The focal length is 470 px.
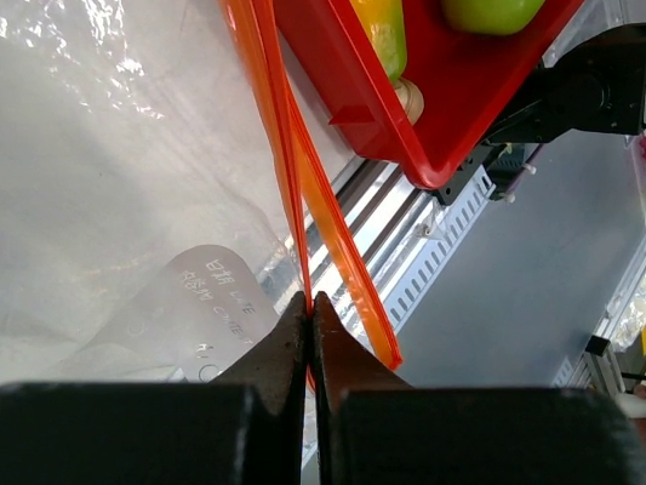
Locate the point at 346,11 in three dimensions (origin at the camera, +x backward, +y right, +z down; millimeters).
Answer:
(-245, 12, -120)

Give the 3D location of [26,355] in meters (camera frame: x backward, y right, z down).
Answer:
(-0.249, -0.160, 0.061)

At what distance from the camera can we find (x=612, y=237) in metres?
0.71

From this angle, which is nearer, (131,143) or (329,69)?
(131,143)

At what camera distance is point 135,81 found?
0.851ft

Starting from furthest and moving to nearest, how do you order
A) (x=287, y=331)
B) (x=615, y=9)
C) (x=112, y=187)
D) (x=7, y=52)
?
(x=615, y=9) → (x=112, y=187) → (x=7, y=52) → (x=287, y=331)

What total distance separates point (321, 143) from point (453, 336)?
0.857 feet

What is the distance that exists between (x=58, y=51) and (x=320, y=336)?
0.22 meters

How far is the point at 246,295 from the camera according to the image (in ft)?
1.09

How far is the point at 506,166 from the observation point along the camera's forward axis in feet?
1.63

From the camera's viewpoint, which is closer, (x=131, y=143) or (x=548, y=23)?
(x=131, y=143)

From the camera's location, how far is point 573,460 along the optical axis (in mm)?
31

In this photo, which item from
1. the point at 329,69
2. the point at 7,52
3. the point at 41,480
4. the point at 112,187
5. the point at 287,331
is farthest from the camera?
the point at 329,69

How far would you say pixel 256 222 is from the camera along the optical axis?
1.068ft

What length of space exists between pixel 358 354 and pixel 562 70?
35.3 cm

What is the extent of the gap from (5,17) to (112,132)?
0.07 m

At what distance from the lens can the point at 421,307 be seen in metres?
0.45

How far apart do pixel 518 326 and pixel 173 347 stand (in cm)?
43.0

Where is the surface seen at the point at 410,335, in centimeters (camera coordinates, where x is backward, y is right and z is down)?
(-44.7, 8.2, 8.7)

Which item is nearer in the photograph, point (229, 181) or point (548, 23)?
point (229, 181)

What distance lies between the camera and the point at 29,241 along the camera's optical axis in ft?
0.79

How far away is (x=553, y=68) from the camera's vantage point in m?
0.37

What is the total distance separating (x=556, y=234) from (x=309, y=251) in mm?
386
